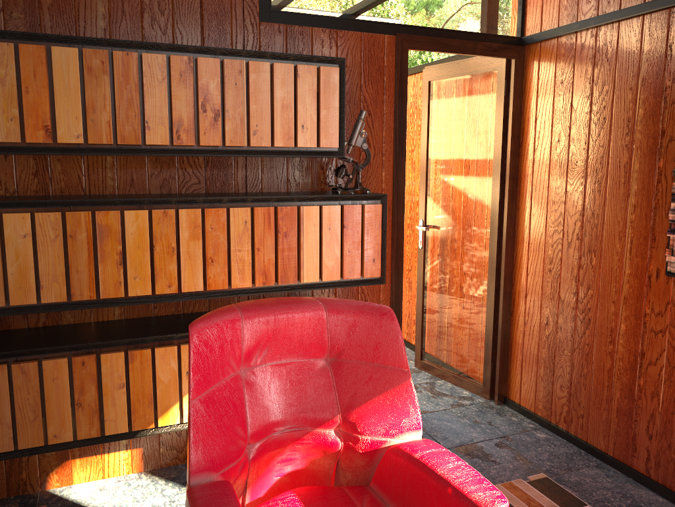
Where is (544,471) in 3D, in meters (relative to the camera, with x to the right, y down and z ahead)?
(0.91, 0.96, 2.57)

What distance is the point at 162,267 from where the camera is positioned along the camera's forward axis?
2.14m

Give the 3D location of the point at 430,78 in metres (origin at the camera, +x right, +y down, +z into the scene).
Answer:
(0.56, -1.06, 3.53)

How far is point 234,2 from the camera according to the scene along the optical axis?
95.0 inches

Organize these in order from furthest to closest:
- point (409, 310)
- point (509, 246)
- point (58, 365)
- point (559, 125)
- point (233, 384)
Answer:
1. point (409, 310)
2. point (509, 246)
3. point (559, 125)
4. point (58, 365)
5. point (233, 384)

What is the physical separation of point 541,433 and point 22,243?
8.13 feet

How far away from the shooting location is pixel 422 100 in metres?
3.60

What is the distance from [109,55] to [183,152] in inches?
15.8

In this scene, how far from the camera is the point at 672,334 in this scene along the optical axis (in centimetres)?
232

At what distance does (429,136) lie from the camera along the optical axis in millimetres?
3591

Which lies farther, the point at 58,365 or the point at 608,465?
the point at 608,465

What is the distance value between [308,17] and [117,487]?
2.15 m

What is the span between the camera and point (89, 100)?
1.97 m

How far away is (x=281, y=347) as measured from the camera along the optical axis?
1.58m

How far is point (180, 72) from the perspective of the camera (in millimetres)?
2069

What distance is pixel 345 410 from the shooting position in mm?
1570

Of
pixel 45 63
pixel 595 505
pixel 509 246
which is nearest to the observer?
pixel 45 63

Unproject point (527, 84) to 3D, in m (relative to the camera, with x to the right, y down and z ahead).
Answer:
(0.97, -0.86, 3.00)

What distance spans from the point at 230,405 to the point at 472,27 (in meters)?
2.28

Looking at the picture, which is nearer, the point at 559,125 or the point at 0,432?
the point at 0,432

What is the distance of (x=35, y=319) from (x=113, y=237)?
1.82 feet

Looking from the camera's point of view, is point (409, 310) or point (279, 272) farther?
point (409, 310)

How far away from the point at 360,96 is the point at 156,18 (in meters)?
0.93
